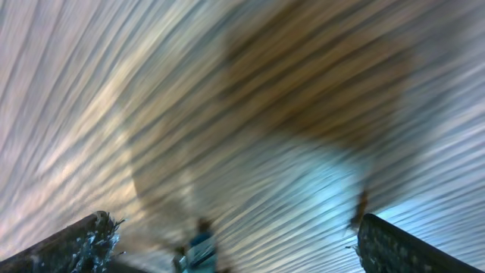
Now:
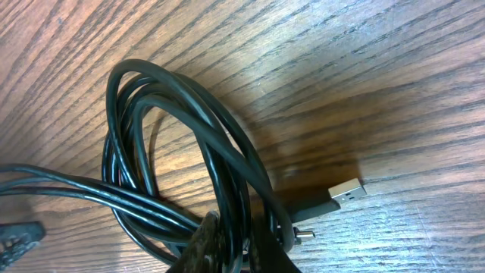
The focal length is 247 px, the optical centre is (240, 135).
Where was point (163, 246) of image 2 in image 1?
out of view
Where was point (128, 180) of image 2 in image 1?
out of view
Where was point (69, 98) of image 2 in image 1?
out of view
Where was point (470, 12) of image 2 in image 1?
[86, 67]
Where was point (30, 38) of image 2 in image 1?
out of view
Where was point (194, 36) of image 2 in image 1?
out of view
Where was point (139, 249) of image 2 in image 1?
out of view
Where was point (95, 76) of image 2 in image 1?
out of view
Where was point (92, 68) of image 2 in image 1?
out of view
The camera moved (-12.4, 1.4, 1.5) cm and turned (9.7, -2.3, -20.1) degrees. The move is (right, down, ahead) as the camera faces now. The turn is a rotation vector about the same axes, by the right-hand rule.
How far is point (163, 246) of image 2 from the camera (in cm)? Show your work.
In image 1: out of view, so can't triangulate
Depth by eye ≈ 15.5 cm
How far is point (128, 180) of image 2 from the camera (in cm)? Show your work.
In image 1: out of view, so can't triangulate
Depth by eye ≈ 14.4 cm
